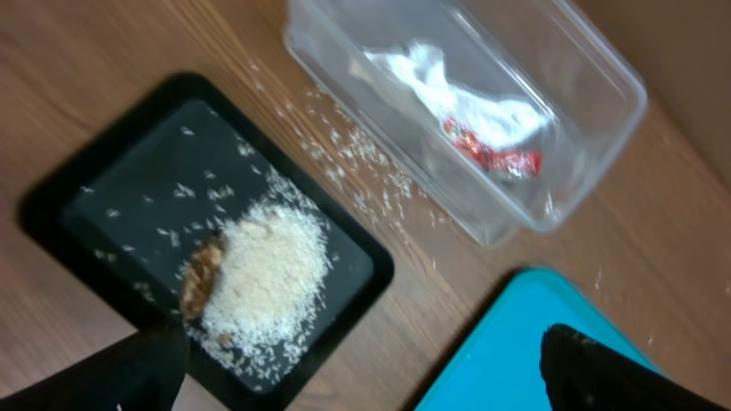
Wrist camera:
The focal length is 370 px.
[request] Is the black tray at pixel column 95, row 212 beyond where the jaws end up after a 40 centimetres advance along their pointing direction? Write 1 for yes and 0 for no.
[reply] 0
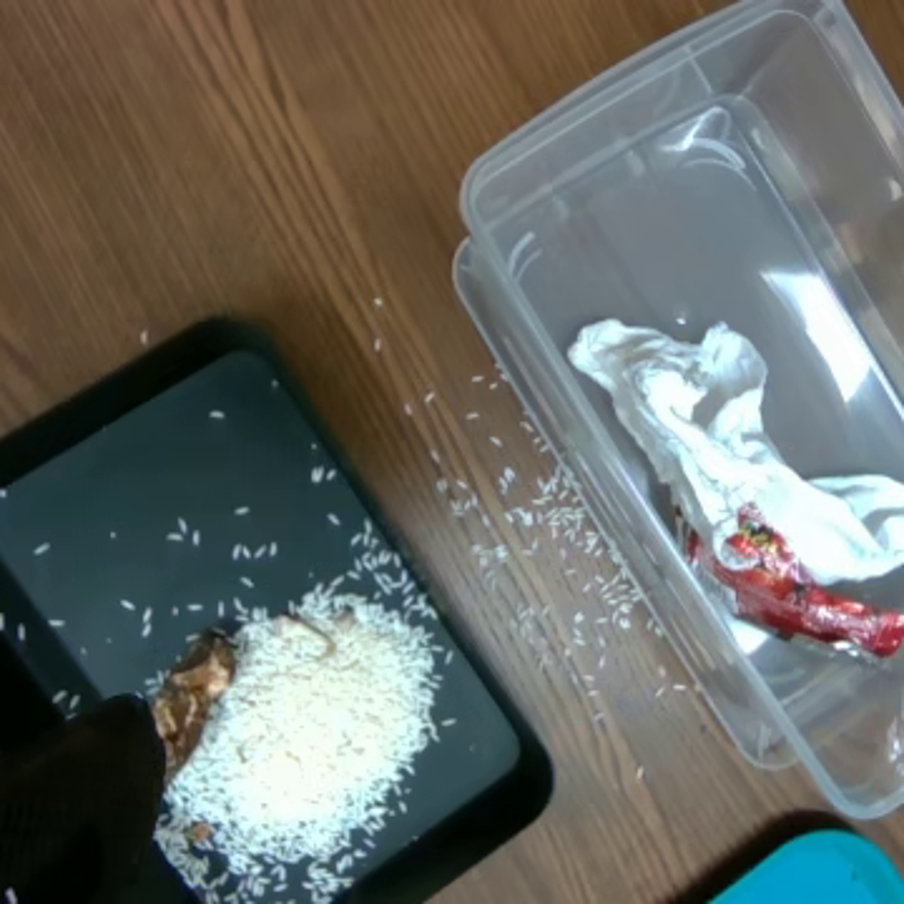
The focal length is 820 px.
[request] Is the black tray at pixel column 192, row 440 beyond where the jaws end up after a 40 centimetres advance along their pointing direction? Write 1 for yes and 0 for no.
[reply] 0
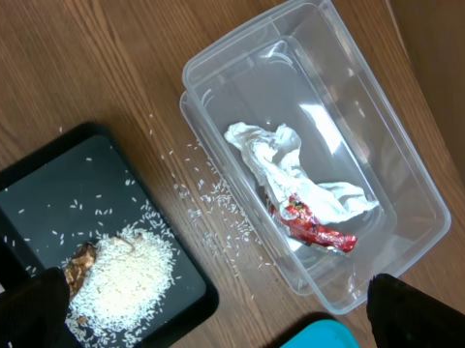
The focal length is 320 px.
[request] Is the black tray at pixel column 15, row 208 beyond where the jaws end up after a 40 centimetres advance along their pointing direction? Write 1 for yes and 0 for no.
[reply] 0
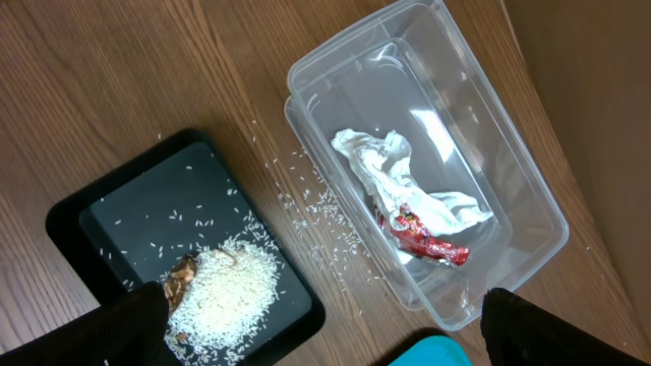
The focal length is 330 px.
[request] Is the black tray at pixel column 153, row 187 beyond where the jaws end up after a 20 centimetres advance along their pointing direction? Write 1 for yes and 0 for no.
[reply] 1
